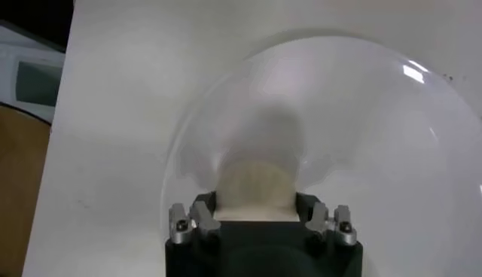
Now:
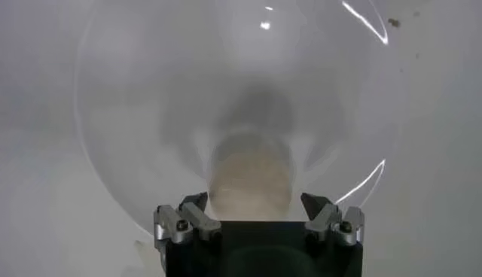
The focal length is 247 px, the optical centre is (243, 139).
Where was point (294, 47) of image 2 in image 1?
[378, 150]
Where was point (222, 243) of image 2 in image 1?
on the gripper
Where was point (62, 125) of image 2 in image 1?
[142, 226]
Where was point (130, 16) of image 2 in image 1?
[216, 124]
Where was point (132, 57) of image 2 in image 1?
[214, 163]
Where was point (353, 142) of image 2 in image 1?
[447, 257]
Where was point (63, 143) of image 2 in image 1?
[142, 244]
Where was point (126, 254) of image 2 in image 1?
out of view
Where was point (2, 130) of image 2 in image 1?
[91, 229]
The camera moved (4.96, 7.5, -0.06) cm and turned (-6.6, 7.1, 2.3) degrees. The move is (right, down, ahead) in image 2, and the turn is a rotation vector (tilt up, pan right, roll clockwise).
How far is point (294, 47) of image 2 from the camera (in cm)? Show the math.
In image 1: (378, 150)
Lens distortion: small
Without the rotation = (378, 150) rotated by (6.6, -7.1, -2.3) degrees = (341, 117)
Disparity in y = 117 − 47 = 70 px
Pixels from centre = 117 − 139 = -22 px
Depth = (focal length × move down − pixels from centre × move ahead) ÷ disparity = (247 × 7.5 − (-22) × (-0.06)) ÷ 70 = (1852.5 − 1.32) ÷ 70 = 1851.18 ÷ 70 = 26.4 cm
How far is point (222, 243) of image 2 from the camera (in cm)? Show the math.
In image 1: it moves with the camera, so can't triangulate
Depth ≈ 14.1 cm
